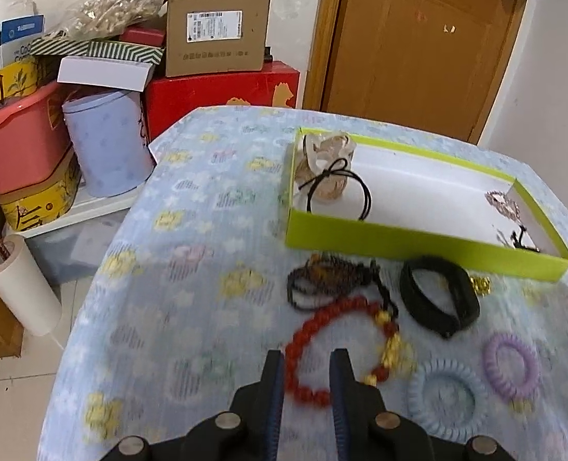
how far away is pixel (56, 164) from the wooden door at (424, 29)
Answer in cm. 118.1 centimetres
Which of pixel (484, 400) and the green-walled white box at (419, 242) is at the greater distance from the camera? the green-walled white box at (419, 242)
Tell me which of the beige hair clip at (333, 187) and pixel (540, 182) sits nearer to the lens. the beige hair clip at (333, 187)
